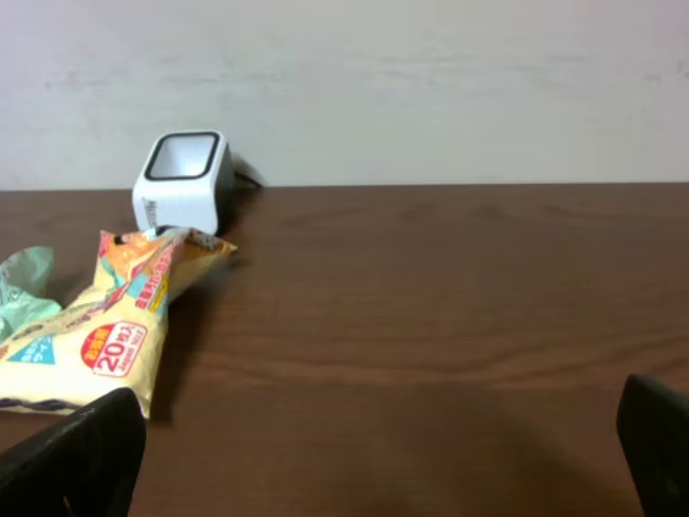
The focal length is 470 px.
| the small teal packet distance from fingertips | 37 cm |
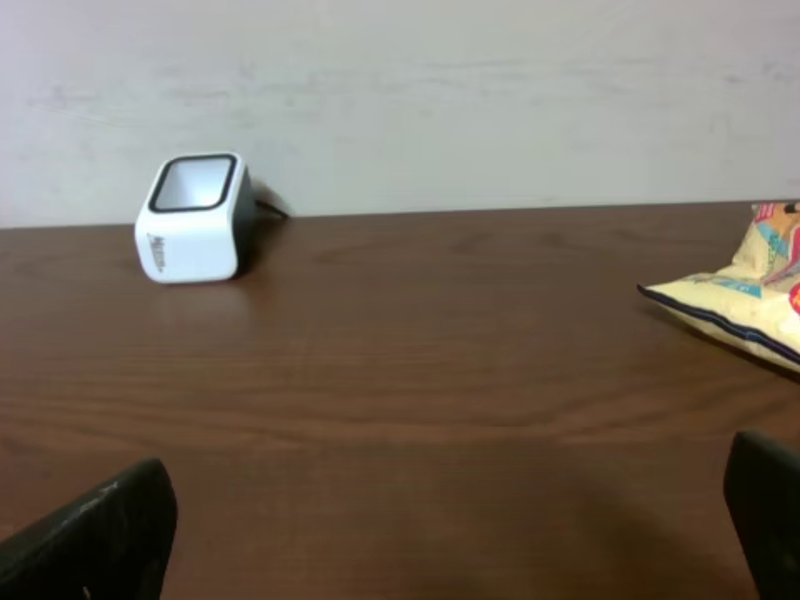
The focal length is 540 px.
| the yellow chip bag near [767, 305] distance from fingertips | 32 cm |
